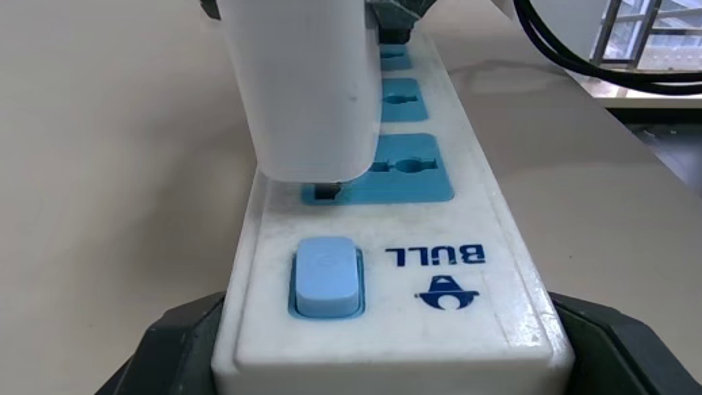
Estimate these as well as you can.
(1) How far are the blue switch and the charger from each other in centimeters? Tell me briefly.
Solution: That's roughly 3.5 centimetres.
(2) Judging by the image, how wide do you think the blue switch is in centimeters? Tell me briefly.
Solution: roughly 1.2 centimetres
